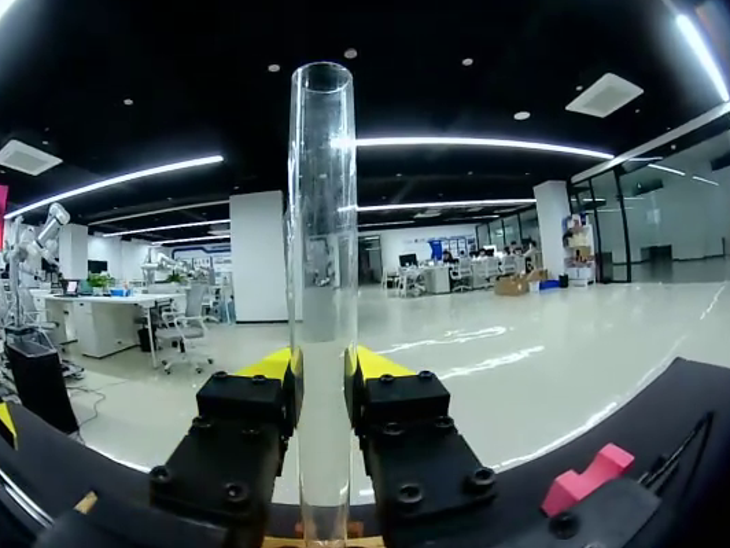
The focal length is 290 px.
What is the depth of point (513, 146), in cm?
398.7
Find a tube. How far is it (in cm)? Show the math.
Location: (320, 220)
Endpoints: (290, 308), (356, 308)
Apparent span = 356 - 290 = 66 px
Physical span ≈ 2.3 cm
Depth = focal length * physical span / apparent span = 290 * 2.3 / 66 = 10.1 cm
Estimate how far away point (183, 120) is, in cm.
279.0
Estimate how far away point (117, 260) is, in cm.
531.1
